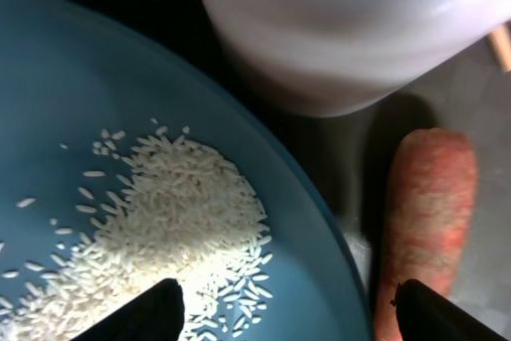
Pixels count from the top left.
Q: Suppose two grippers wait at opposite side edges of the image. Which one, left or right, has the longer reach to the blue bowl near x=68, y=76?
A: right
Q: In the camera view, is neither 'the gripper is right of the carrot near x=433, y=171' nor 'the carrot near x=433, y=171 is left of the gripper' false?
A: no
